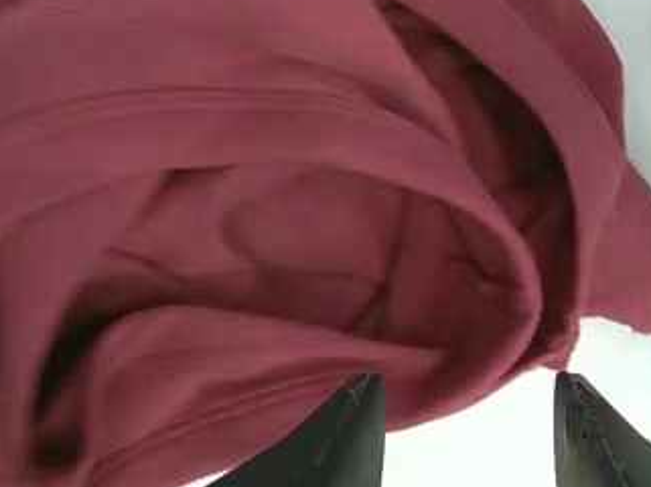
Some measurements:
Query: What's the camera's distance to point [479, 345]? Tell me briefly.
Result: Close to 233 millimetres.
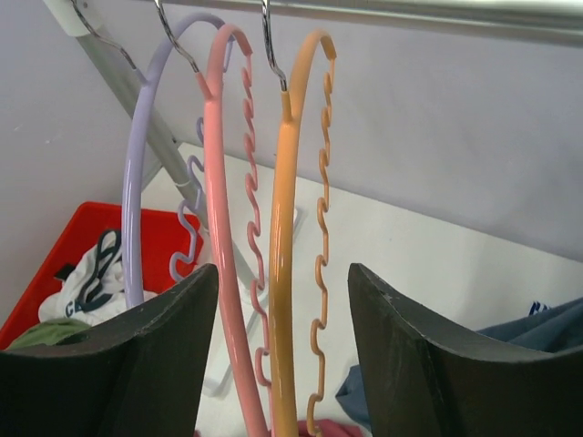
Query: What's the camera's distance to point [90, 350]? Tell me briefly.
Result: Close to 63 millimetres.
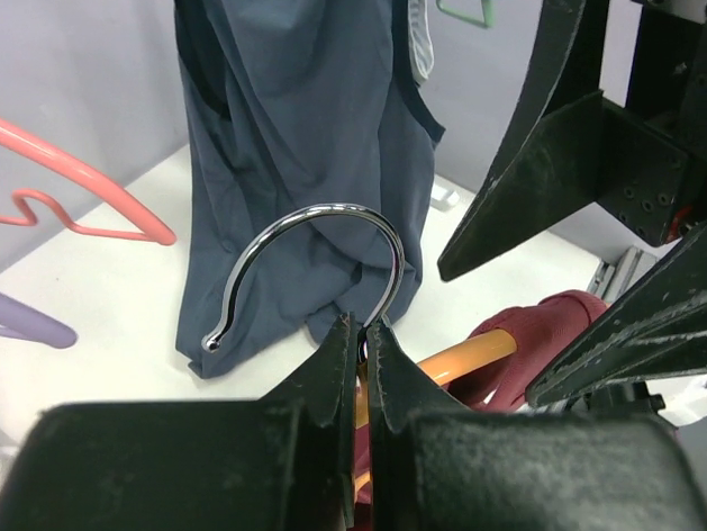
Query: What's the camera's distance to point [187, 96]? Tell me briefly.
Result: Close to 511 millimetres.
